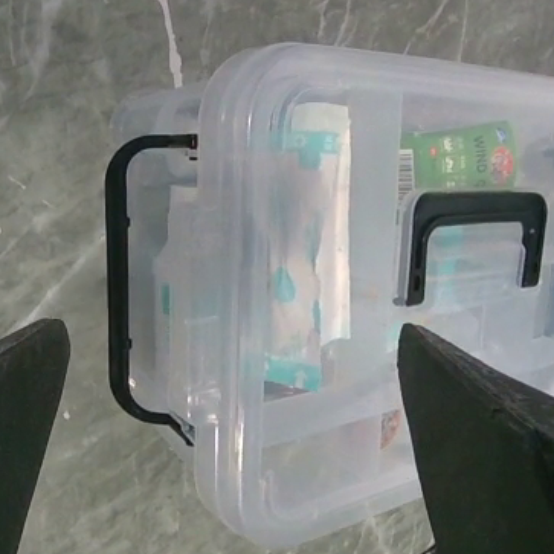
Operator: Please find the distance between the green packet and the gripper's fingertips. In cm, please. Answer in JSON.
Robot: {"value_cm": 12.0}
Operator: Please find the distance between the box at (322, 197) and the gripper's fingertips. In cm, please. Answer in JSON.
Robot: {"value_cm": 6.2}
